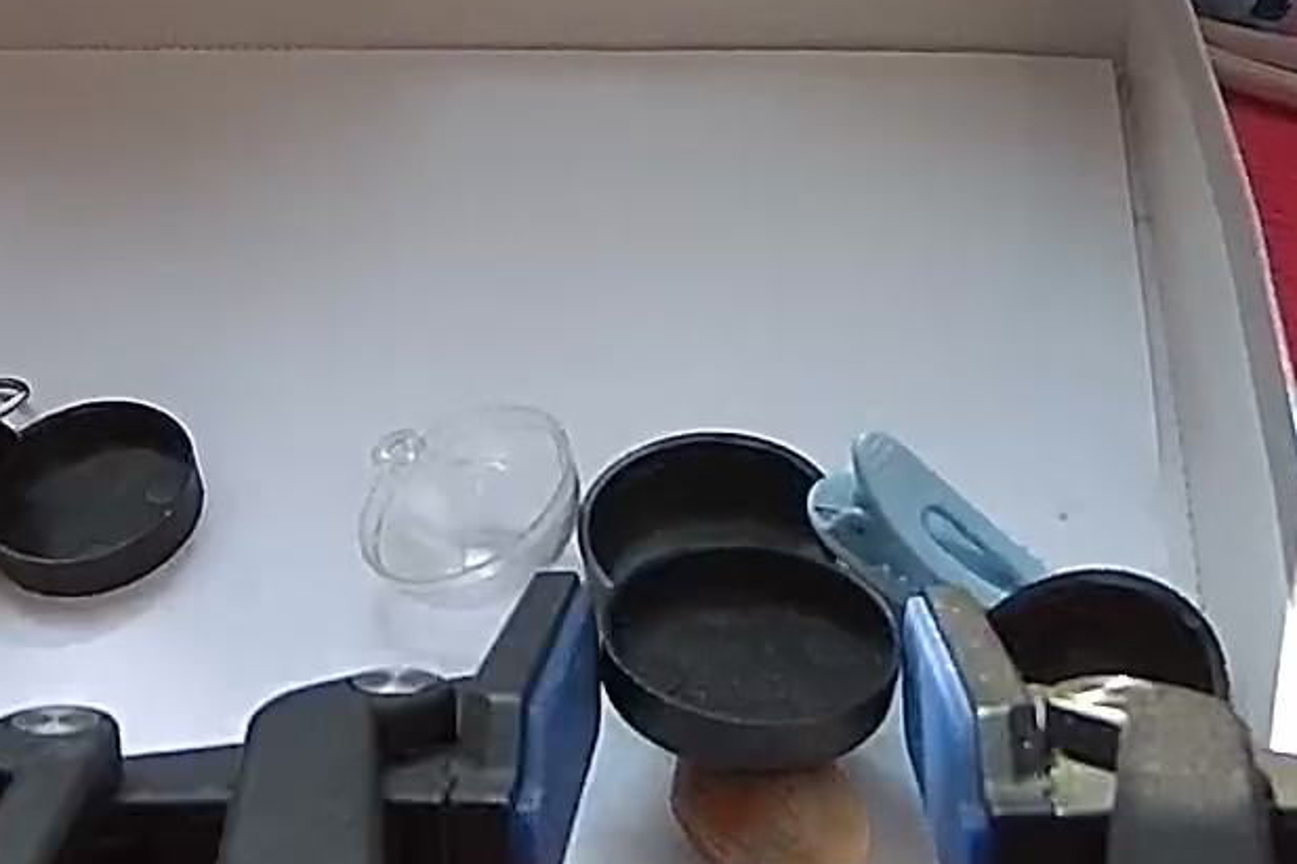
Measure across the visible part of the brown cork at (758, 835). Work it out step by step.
True size ≈ 2.0 cm
Endpoints: (686, 837), (871, 834)
Size in pixels = sqrt((871 - 686)^2 + (837 - 834)^2) = 185 px
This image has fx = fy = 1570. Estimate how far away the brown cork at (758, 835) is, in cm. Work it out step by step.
Depth = focal length * true size / size in pixels = 1570 * 2.0 / 185 = 17.0 cm
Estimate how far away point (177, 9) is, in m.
0.326
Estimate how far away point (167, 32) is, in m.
0.328
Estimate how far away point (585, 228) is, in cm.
26.8
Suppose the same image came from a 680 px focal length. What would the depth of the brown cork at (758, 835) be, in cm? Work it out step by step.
Depth = focal length * true size / size in pixels = 680 * 2.0 / 185 = 7.4 cm
